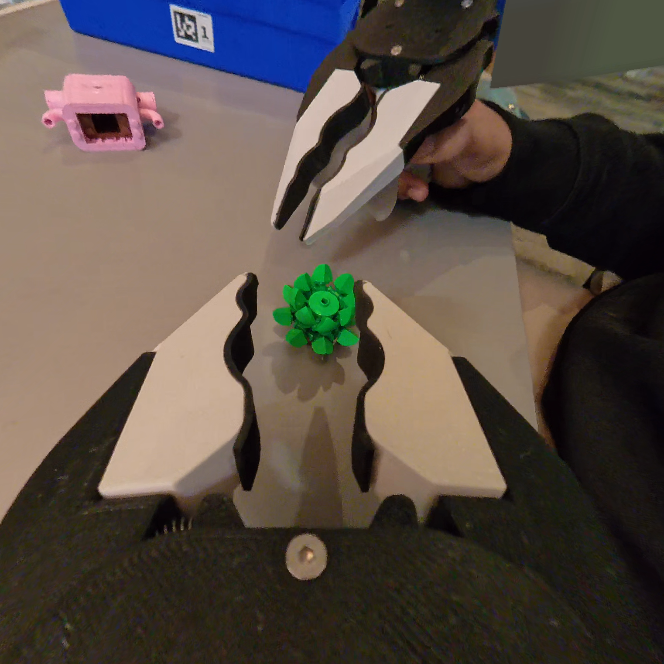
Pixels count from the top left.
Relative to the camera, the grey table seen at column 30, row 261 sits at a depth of 19.1 cm.
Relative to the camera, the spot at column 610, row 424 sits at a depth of 19.2 cm.
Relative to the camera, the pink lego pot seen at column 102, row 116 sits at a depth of 24.9 cm.
